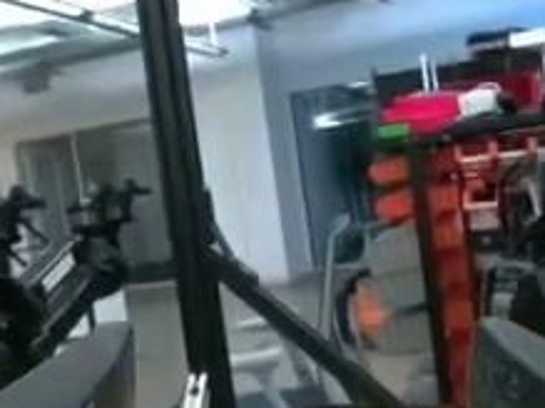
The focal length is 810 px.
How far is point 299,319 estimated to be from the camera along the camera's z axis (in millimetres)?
798

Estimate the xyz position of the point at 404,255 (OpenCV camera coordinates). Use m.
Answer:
(0.467, 0.184, 2.938)

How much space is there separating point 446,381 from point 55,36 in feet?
10.955

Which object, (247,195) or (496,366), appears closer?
(496,366)

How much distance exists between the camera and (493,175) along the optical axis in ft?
7.972

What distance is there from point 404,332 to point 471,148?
0.811m

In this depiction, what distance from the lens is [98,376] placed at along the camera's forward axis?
3.35 inches

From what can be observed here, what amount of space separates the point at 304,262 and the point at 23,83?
2097mm

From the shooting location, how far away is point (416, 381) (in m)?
3.001

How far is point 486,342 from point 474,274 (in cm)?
268.3

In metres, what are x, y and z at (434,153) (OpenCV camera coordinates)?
(0.540, -0.171, 2.775)

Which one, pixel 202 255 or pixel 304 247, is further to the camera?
pixel 304 247

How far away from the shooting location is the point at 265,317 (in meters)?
0.802

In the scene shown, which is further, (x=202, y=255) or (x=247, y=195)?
(x=247, y=195)

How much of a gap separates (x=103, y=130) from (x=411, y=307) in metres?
2.745

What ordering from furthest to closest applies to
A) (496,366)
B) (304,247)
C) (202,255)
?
(304,247), (202,255), (496,366)

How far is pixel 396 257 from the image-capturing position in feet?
9.672

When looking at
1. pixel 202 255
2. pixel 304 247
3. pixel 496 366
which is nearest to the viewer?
pixel 496 366

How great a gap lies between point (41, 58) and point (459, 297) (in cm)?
324.3

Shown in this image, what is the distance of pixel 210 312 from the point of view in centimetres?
81.9

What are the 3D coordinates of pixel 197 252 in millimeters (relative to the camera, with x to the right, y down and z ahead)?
(-77, 49, 812)

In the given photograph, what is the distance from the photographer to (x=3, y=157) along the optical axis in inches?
193.09

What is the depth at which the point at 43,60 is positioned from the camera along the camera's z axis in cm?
496.9
